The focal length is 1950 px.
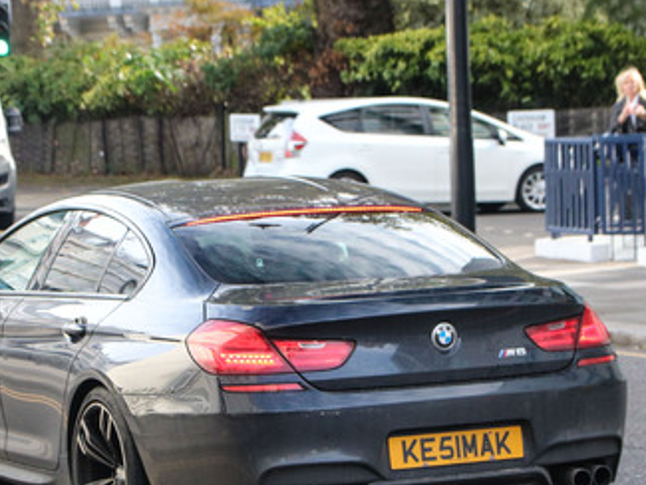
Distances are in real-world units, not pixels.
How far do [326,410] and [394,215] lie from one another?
137 cm

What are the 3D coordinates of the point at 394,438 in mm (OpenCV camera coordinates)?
(237, 649, 6468)

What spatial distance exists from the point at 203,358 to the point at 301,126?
69.1 feet

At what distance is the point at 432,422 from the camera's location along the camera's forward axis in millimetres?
6492

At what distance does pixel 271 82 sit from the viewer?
37406 millimetres

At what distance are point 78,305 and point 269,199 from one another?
2.83 feet

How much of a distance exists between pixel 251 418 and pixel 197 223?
1.11 m

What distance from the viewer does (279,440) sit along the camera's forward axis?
6344 millimetres

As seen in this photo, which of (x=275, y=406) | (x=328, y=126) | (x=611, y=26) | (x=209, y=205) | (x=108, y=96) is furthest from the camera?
(x=108, y=96)

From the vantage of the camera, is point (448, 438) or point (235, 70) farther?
point (235, 70)

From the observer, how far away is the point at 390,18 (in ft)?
120

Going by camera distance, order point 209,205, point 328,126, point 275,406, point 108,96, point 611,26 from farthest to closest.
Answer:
point 108,96 > point 611,26 > point 328,126 > point 209,205 > point 275,406

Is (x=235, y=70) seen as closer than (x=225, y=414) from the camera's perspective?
No

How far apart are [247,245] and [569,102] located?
26.8 metres

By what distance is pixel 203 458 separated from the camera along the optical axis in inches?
253

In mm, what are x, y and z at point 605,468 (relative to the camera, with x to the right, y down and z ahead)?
(996, 798, 6933)

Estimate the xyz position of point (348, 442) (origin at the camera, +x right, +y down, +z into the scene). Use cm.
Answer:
(9, 66, 639)

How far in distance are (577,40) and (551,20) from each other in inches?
44.8

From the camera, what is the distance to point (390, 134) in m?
27.7

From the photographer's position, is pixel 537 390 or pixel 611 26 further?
pixel 611 26

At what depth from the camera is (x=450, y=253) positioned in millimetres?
7288

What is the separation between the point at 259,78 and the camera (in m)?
37.8

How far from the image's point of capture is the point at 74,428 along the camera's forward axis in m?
7.12
